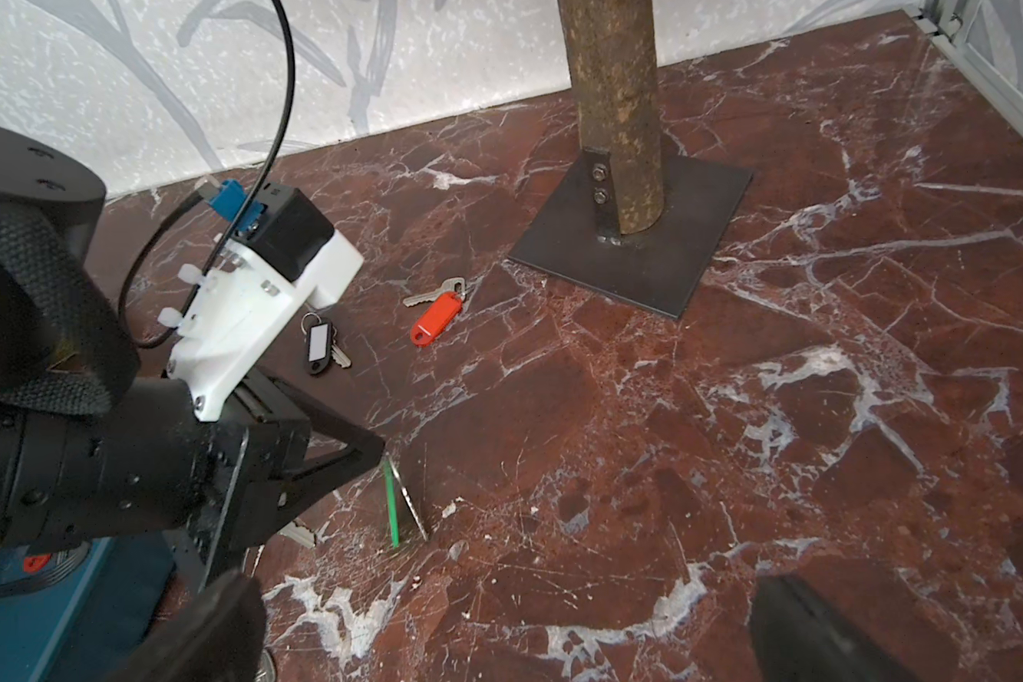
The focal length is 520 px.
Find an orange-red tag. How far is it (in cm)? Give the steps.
Position in the image: (433, 322)
Opposite edges: (414, 343), (457, 295)
Size in the image = sqrt((457 - 414)^2 + (343 - 295)^2) = 64 px
Real size: about 4.7 cm
Depth = focal length * real size / size in the image = 520 * 4.7 / 64 = 38.2 cm
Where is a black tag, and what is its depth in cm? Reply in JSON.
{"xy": [320, 335], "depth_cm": 41.7}
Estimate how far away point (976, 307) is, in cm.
30.5
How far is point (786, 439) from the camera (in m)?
0.289
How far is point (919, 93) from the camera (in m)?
0.413
